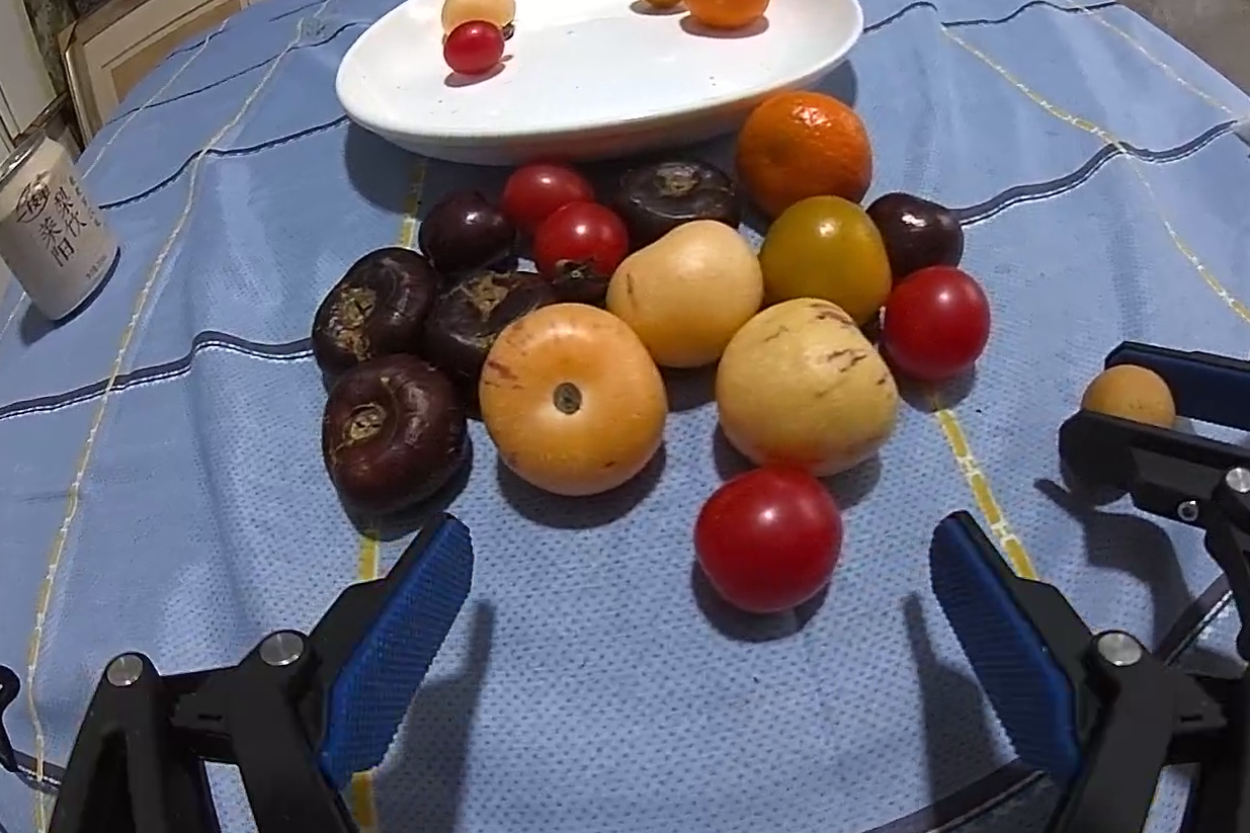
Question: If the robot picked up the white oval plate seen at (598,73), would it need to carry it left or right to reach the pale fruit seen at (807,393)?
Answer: right

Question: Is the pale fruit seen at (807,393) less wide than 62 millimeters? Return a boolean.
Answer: True

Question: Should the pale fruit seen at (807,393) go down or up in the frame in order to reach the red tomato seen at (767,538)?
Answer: down

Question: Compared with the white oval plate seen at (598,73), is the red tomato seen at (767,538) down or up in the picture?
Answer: down

